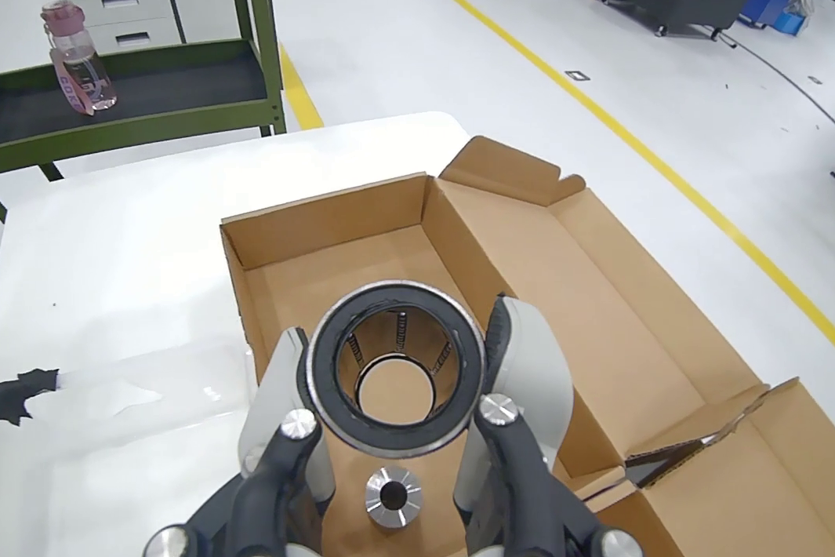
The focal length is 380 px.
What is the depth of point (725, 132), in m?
1.870
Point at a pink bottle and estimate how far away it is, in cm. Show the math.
Location: (74, 59)
Edge pixels: (54, 66), (96, 49)
Span in the image = √((96 − 54)² + (66 − 49)²) = 45 px
Actual span ≈ 9.7 cm
Distance from the camera = focal length × actual span ÷ span in the image = 380 × 9.7 ÷ 45 = 81.9 cm
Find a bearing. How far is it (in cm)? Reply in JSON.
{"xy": [318, 376], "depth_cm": 10.4}
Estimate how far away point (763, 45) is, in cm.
276.7
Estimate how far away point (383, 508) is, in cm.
23.6
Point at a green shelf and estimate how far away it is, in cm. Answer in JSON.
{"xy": [128, 90], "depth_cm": 87.6}
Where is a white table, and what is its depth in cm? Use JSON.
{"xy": [118, 229], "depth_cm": 40.9}
